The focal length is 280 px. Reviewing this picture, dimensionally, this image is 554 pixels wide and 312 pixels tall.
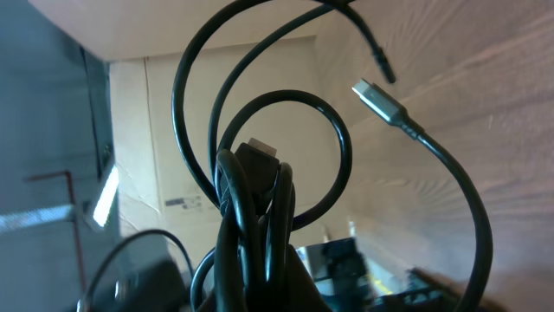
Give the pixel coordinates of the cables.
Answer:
[256,216]

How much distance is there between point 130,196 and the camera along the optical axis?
1.038 meters

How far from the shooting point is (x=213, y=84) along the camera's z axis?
108.1 cm

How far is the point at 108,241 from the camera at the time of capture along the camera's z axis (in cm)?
347.9

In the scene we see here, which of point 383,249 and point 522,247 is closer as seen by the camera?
point 522,247

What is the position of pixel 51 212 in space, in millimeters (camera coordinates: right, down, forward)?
(-2636, 683, 3293)

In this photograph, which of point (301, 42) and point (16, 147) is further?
point (16, 147)

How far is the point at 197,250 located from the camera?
102.3cm

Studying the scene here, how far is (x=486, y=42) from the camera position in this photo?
1.125ft

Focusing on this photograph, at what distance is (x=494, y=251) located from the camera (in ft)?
1.281

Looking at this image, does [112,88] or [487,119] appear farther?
[112,88]

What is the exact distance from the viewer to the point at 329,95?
100.0 cm

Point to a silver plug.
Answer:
(377, 99)

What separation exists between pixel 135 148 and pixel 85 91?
3511mm

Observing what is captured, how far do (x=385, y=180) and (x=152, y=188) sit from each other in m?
0.810

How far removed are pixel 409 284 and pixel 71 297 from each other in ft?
12.910

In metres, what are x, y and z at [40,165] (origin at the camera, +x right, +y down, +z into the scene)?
(-2.859, 0.136, 3.400)

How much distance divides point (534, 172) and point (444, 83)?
17.5 cm

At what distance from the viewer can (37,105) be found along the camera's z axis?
3.409 m
